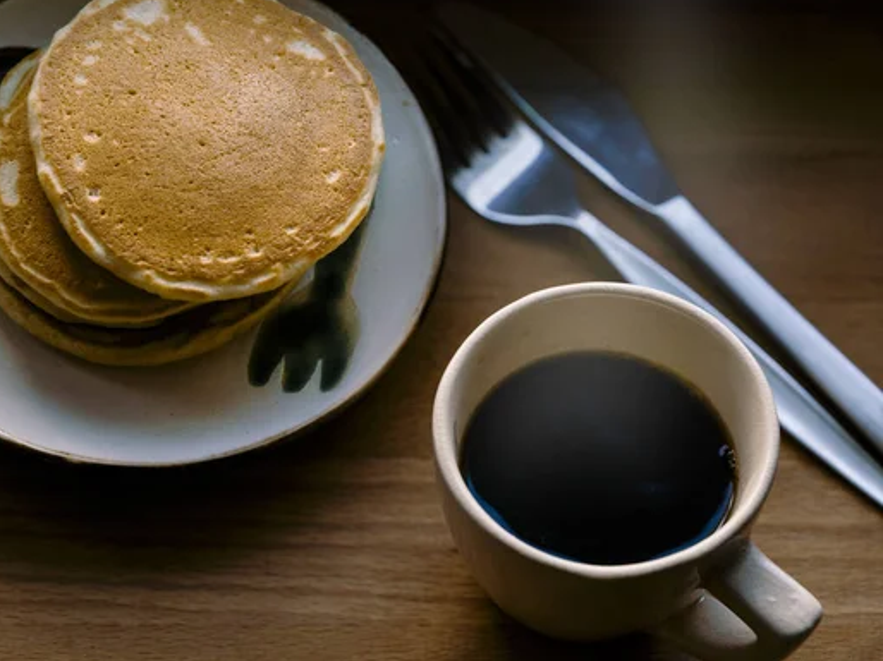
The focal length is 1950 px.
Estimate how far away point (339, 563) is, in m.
0.550
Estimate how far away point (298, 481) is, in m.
0.567
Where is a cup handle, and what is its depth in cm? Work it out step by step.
Location: (744, 613)
Endpoints: (655, 634), (813, 596)
Size in pixels = √((813 − 655)² + (634 − 596)²) = 163 px
Physical size ≈ 3.9 cm
Depth = focal length × physical size ÷ size in pixels = 1950 × 3.9 ÷ 163 = 46.7 cm
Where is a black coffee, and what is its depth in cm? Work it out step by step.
Location: (600, 459)
Endpoints: (466, 435), (730, 479)
Size in pixels = √((730 − 466)² + (479 − 435)²) = 268 px
Physical size ≈ 6.8 cm
Depth = focal length × physical size ÷ size in pixels = 1950 × 6.8 ÷ 268 = 49.5 cm
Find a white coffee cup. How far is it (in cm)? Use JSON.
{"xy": [657, 589], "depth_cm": 45.9}
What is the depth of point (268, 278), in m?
0.561
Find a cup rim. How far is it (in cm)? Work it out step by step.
Location: (581, 567)
Endpoints: (433, 409), (777, 460)
Size in pixels = √((777 − 433)² + (460 − 409)²) = 348 px
Physical size ≈ 8.3 cm
Depth = focal length × physical size ÷ size in pixels = 1950 × 8.3 ÷ 348 = 46.5 cm
